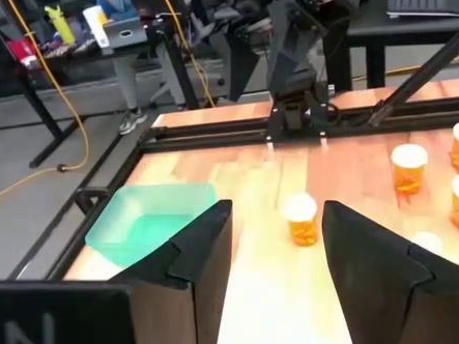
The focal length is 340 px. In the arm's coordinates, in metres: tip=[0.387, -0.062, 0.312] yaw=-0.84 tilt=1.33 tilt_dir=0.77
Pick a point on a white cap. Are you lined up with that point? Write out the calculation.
White cap: at (410, 154)
Spot straight below the gripper: below the image
Error right in the image ≈ 0.191 m
Error up in the image ≈ 0.331 m
Image right, in the arm's axes = (cos(yaw), sin(yaw)) = (cos(-0.84), sin(-0.84)) = (0.667, -0.745)
Image up, in the arm's axes = (-sin(yaw), cos(yaw)) = (0.745, 0.667)
Move = error right * image right + error up * image up = 0.191 * (0.667, -0.745) + 0.331 * (0.745, 0.667) = (0.374, 0.078) m
Goal = tip + move = (0.387, -0.062) + (0.374, 0.078) = (0.761, 0.016) m
Distance to move = sqrt(0.374^2 + 0.078^2) = 0.382 m
Lined up (within 0.02 m)? 0.382 >= 0.02, so no
